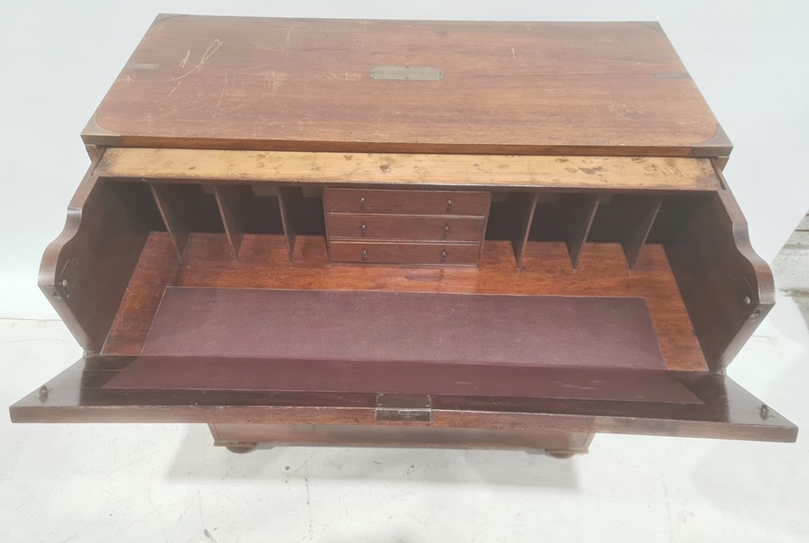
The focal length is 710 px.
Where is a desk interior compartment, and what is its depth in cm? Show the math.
Pixel: (362, 347)
Opposite edges: (55, 304), (756, 320)
Apparent span = sqrt((756 - 55)^2 + (320 - 304)^2) = 701 px
Physical span ≈ 102.8 cm
Distance = focal length * physical span / apparent span = 710 * 102.8 / 701 = 104.1 cm
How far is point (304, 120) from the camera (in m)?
0.998
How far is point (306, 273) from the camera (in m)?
1.110
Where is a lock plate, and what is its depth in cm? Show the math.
Pixel: (403, 408)
Opposite edges: (377, 407), (431, 409)
Apparent span = sqrt((431 - 377)^2 + (409 - 407)^2) = 54 px
Physical span ≈ 7.0 cm
Distance = focal length * physical span / apparent span = 710 * 7.0 / 54 = 92.0 cm
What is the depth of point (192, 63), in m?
1.079
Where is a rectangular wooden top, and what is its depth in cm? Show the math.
Pixel: (405, 87)
Opposite edges: (113, 83), (706, 105)
Apparent span = sqrt((706 - 113)^2 + (105 - 83)^2) = 593 px
Physical span ≈ 87.7 cm
Distance = focal length * physical span / apparent span = 710 * 87.7 / 593 = 105.0 cm
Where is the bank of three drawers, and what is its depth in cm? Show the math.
Pixel: (404, 226)
Opposite edges: (327, 225), (485, 226)
Apparent span = sqrt((485 - 327)^2 + (226 - 225)^2) = 158 px
Physical span ≈ 23.5 cm
Distance = focal length * physical span / apparent span = 710 * 23.5 / 158 = 105.6 cm
